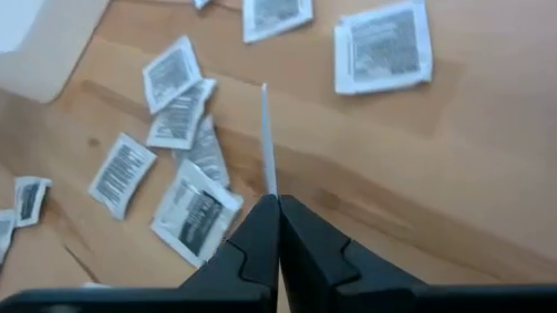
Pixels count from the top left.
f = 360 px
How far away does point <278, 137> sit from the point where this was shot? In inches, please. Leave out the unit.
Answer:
8.7
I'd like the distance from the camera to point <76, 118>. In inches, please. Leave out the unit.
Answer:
12.9
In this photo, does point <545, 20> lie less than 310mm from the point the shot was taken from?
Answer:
Yes.
